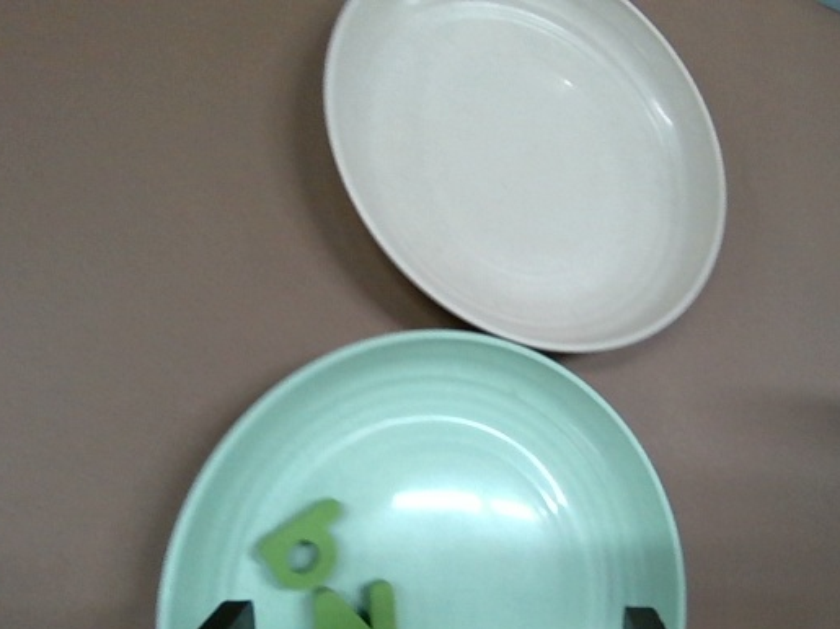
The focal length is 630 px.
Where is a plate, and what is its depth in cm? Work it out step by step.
Pixel: (444, 424)
Edges: (165, 556), (682, 556)
Size in pixels = 682 - 165 = 517 px
Actual size ≈ 19.7 cm
Depth = focal length × actual size / size in pixels = 630 × 19.7 / 517 = 24.0 cm
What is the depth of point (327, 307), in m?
0.256
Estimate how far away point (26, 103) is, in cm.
22.7
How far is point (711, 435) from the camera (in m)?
0.317
